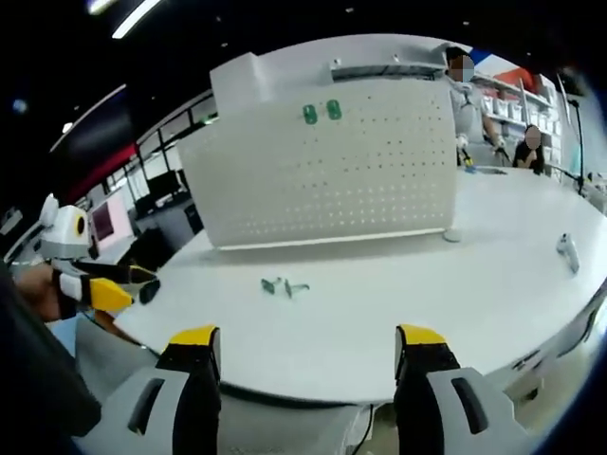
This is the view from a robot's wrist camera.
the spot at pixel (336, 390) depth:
19.4 centimetres
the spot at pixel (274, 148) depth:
42.4 centimetres
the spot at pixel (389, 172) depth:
40.3 centimetres
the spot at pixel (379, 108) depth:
33.8 centimetres
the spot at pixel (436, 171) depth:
37.3 centimetres
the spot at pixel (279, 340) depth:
28.3 centimetres
